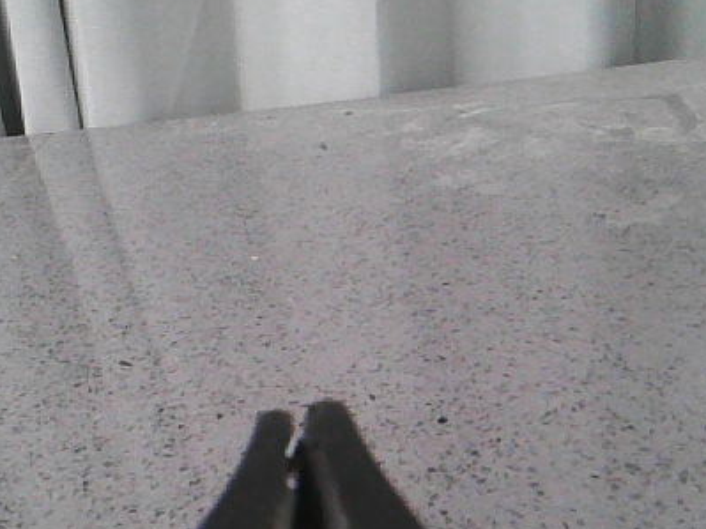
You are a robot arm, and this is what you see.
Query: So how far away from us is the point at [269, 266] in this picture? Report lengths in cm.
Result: 40 cm
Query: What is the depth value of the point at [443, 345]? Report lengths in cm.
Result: 33 cm
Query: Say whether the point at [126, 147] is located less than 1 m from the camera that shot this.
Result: yes
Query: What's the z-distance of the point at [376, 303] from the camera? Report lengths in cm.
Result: 36 cm
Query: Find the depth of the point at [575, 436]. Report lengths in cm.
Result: 27 cm
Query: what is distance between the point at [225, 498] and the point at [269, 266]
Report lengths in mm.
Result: 318 mm
